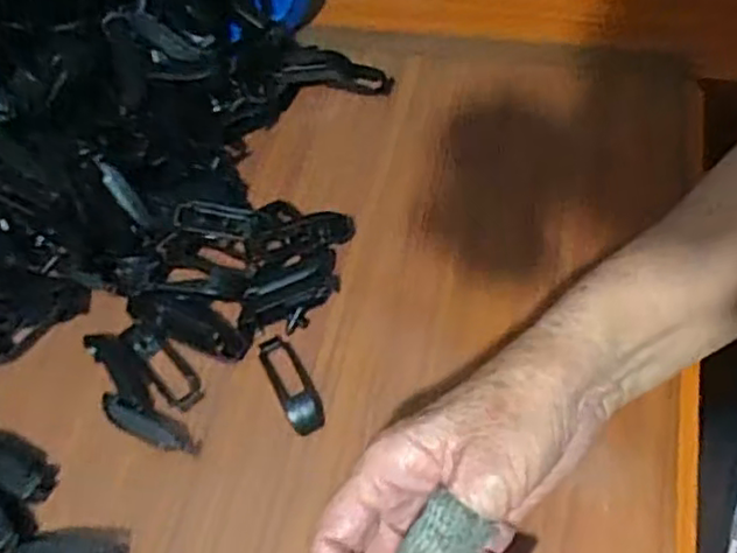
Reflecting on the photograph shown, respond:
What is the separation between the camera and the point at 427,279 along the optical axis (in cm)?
41.5

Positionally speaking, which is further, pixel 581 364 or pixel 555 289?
pixel 555 289

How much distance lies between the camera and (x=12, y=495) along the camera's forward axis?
0.360m

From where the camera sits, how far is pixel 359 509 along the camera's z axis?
0.279 metres

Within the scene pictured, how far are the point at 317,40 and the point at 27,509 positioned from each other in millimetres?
335

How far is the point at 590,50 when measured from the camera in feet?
1.598

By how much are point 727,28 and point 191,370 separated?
1.367 ft

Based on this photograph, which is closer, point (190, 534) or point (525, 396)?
point (525, 396)

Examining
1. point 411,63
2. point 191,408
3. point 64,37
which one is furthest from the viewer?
point 411,63

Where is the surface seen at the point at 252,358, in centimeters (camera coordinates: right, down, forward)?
(-6.1, 4.3, 39.5)

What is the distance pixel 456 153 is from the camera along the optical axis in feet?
1.458

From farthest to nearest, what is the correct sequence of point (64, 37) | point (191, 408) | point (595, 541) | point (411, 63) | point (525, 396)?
point (411, 63)
point (64, 37)
point (191, 408)
point (595, 541)
point (525, 396)

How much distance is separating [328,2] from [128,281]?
0.852ft

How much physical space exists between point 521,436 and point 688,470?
0.395 feet

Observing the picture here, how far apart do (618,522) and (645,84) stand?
0.275 meters

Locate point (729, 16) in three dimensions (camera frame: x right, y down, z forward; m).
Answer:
(0.245, -0.176, 0.511)

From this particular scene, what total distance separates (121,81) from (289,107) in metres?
0.102

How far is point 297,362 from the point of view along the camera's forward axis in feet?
1.296

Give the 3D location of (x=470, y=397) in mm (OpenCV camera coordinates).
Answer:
(38, 45, 283)

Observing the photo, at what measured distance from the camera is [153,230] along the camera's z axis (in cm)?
41.9

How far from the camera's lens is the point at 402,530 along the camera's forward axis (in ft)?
0.952

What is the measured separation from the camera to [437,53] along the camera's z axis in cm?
49.8

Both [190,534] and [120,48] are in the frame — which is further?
[120,48]
